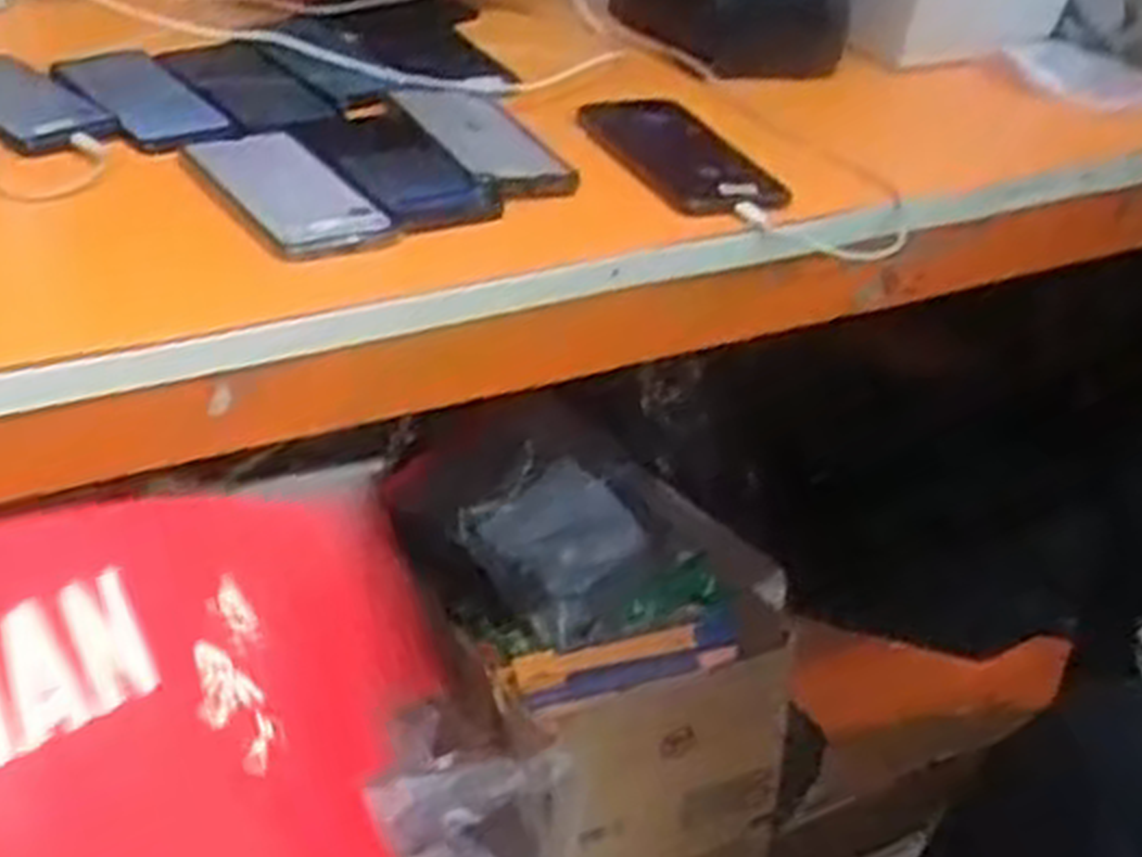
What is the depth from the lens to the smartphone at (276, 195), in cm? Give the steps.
Edge pixels: (183, 152), (394, 234)
True span parallel to the image plane ≈ 13.8 cm
Span in pixels = √((394 - 183)² + (234 - 152)²) = 226 px
Focal length ≈ 1420 px
Distance = focal length × true span / span in pixels = 1420 × 13.8 / 226 = 86.7 cm
